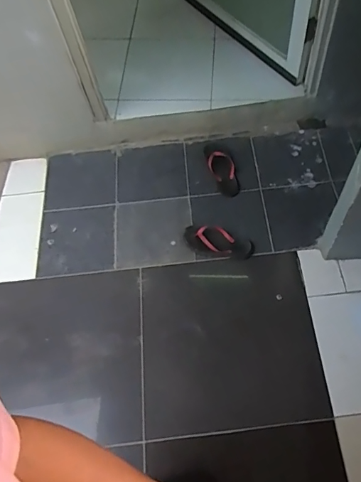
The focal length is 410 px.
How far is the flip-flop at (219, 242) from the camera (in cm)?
160.5
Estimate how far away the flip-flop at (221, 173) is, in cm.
176.8
